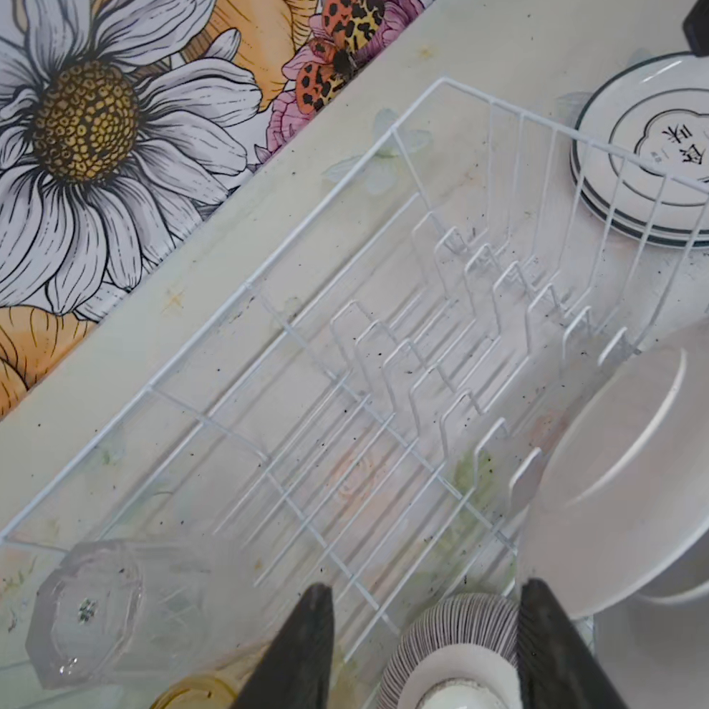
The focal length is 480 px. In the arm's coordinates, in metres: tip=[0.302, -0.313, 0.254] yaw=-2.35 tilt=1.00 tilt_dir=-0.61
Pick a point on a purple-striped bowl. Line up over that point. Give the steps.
Purple-striped bowl: at (441, 631)
Going straight down, the gripper lands at: (511, 623)
Offset right in the image ≈ -0.035 m
Offset up in the image ≈ -0.003 m
Image right, in the arm's axes = (cos(yaw), sin(yaw)) = (cos(-2.35), sin(-2.35)) = (-0.703, -0.711)
Image up, in the arm's axes = (-sin(yaw), cos(yaw)) = (0.711, -0.703)
Move = offset right × image right + offset up × image up = -0.035 × (-0.703, -0.711) + (-0.003) × (0.711, -0.703) = (0.022, 0.027) m
Goal = tip + move = (0.302, -0.313) + (0.022, 0.027) = (0.324, -0.286) m
Length of the move = √(0.022² + 0.027²) = 0.035 m
Lined up to begin with (within 0.02 m)? 0.035 ≥ 0.02, so no
